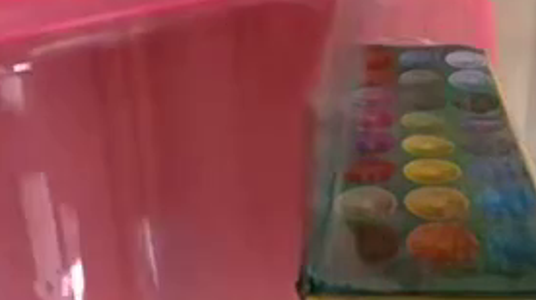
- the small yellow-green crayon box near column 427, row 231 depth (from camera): 7.2 cm
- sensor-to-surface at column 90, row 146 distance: 15.0 cm
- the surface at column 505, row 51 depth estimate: 17.1 cm
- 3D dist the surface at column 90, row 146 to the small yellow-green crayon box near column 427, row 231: 9.9 cm
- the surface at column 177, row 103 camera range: 15.2 cm
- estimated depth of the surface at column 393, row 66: 11.5 cm
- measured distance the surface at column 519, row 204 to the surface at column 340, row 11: 8.9 cm
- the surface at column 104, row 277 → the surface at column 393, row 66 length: 9.8 cm
